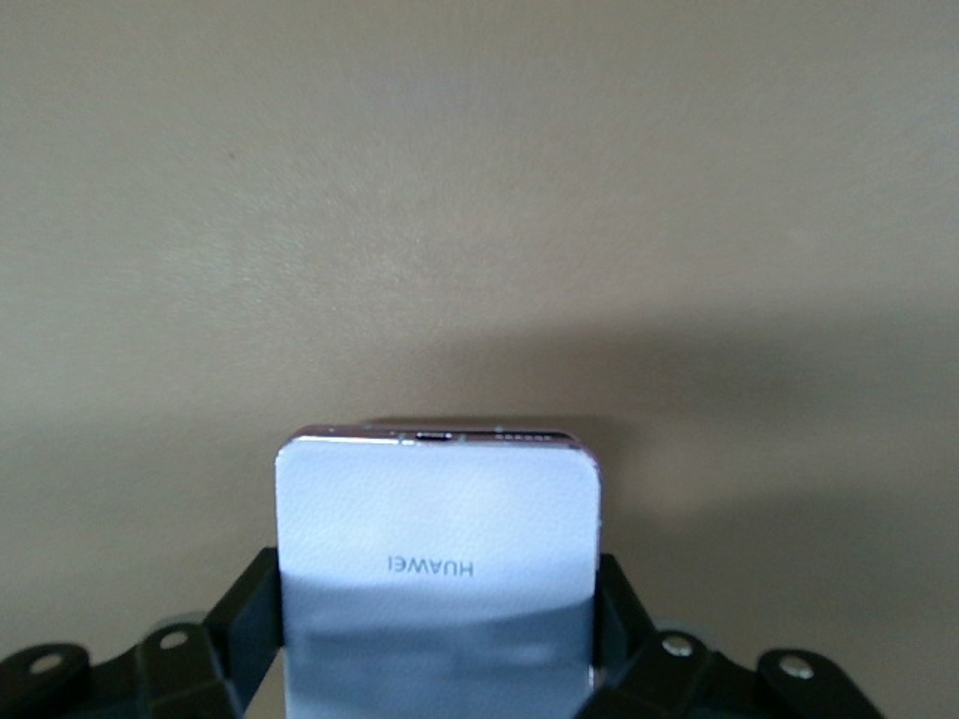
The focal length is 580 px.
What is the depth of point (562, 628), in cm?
13.2
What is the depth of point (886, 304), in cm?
15.3
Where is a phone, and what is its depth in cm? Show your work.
Pixel: (441, 547)
Edge pixels: (280, 572), (594, 572)
Span in the image = 594 - 280 = 314 px
Physical span ≈ 7.3 cm
Depth = focal length * physical span / span in the image = 580 * 7.3 / 314 = 13.5 cm
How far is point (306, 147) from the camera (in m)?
0.17
